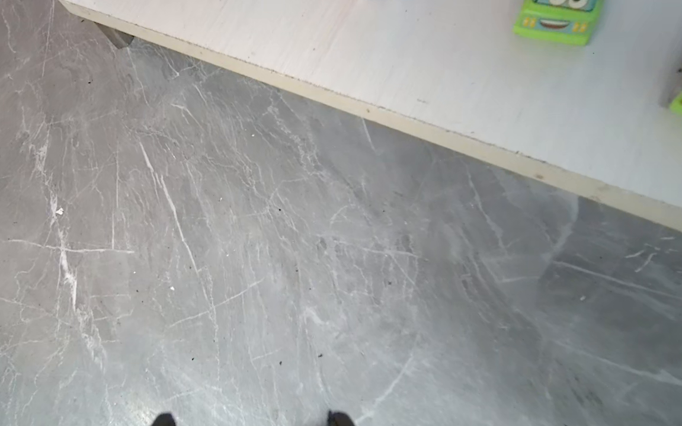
[request] How far away does the floor seen at (188,230) sit from the point where this was shot? Roughly is fine. Don't use digits.
[reply] twenty-eight centimetres
[request] Can you tell how far pixel (247,314) is from the camera? Roughly is fine. Don't use digits.
[reply] twenty-six centimetres
[request] Depth to pixel (503,423), please. Roughly is fine. Don't use digits.
[reply] twenty-three centimetres
[request] Which object lies further away from the lens, pixel (0,246) or pixel (425,228)?
[reply] pixel (0,246)
